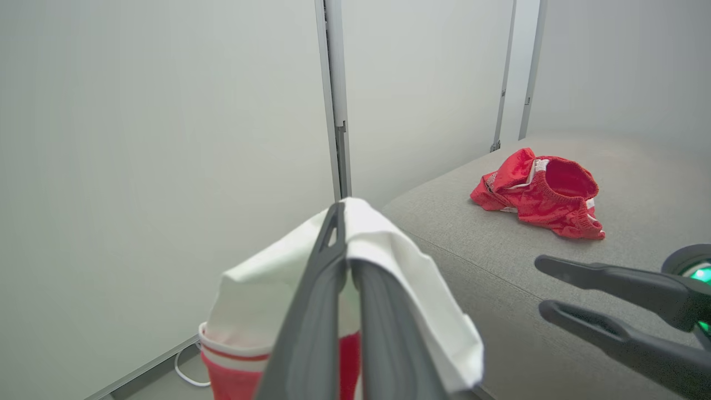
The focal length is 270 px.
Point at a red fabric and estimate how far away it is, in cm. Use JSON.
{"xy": [549, 198], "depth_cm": 44.0}
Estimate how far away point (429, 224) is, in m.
0.533
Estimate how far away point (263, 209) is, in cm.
68.9
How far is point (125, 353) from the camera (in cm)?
56.0
